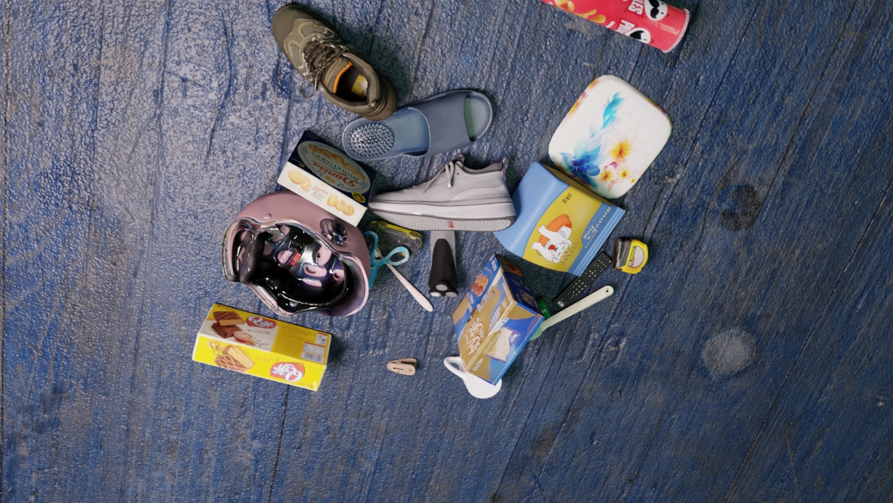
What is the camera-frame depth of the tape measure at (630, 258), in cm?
121.9
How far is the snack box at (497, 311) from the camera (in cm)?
115.1
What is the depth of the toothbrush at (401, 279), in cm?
121.0
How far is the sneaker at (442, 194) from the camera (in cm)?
111.6
